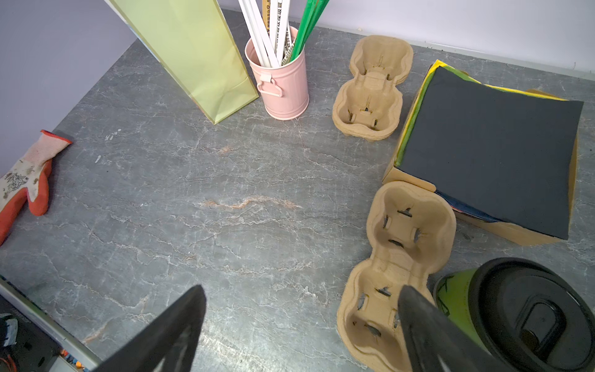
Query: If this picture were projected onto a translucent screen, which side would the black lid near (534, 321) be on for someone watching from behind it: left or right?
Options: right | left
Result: left
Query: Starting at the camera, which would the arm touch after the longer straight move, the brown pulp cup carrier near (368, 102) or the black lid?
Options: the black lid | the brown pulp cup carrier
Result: the brown pulp cup carrier
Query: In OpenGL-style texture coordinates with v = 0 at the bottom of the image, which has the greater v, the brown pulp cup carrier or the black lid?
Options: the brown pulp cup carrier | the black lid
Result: the brown pulp cup carrier
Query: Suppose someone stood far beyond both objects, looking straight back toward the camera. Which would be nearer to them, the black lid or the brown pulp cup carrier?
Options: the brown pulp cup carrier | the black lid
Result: the brown pulp cup carrier
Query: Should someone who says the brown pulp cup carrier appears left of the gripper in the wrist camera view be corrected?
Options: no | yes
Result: yes
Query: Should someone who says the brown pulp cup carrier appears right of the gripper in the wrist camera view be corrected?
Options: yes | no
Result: no
